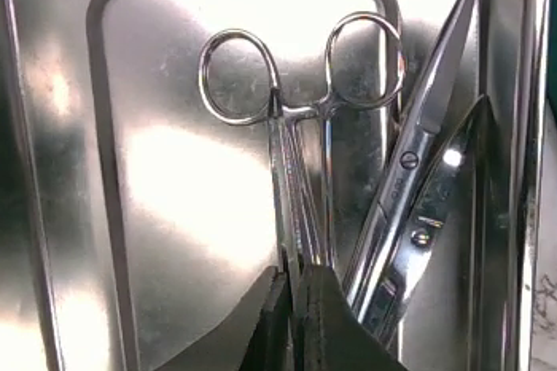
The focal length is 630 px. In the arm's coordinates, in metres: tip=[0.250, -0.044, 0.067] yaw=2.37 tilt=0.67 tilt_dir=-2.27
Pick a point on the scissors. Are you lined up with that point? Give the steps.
Scissors: pixel (304, 244)
Where the gripper would land, going straight down: (310, 229)
Gap right in the image: about -0.001 m
Gap up in the image: about -0.005 m
Image right, in the arm's axes = (cos(yaw), sin(yaw)) = (cos(2.37), sin(2.37)) = (-0.717, 0.697)
Image up, in the arm's axes = (-sin(yaw), cos(yaw)) = (-0.697, -0.717)
Move = gap right * image right + gap up * image up = -0.001 * (-0.717, 0.697) + (-0.005) * (-0.697, -0.717) = (0.004, 0.003) m
New position = tip + move = (0.250, -0.044) + (0.004, 0.003) = (0.254, -0.041) m
Length of the move = sqrt(0.004^2 + 0.003^2) = 0.005 m
Lined up (within 0.02 m)? 0.005 < 0.02, so yes
